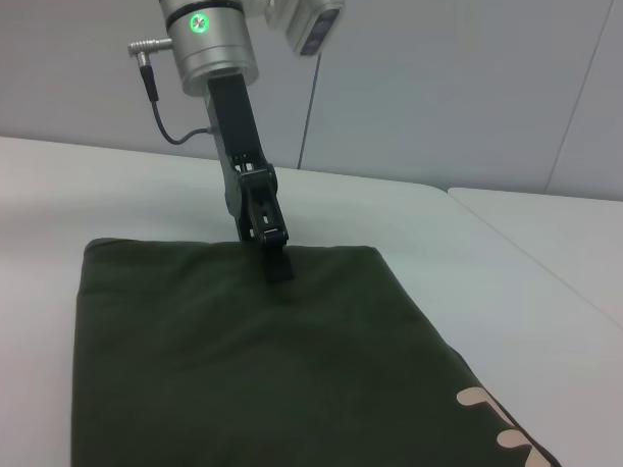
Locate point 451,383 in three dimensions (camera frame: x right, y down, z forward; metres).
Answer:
(0.091, 0.098, 0.404)

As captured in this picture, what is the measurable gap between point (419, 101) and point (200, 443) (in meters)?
0.64

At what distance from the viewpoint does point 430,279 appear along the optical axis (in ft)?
1.89

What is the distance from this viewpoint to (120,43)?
723 mm

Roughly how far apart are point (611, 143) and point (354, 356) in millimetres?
718

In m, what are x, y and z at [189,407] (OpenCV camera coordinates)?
(-0.066, 0.094, 0.335)

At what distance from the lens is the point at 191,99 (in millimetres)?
767

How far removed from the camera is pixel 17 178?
616 mm

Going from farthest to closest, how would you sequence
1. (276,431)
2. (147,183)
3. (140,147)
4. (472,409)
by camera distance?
(140,147), (147,183), (472,409), (276,431)

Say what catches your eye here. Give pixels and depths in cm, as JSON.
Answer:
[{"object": "grey wall", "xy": [439, 79], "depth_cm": 83.4}, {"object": "shirt", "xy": [235, 365], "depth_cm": 37.8}]

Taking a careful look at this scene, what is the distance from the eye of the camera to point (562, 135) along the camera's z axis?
920 mm

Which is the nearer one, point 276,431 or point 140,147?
point 276,431

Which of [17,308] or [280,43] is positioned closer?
[17,308]

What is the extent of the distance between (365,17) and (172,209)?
1.167 feet

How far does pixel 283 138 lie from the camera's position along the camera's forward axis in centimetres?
81.5

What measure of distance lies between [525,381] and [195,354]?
9.18 inches

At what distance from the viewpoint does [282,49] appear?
76.8 centimetres

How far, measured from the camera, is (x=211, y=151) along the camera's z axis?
0.80 m
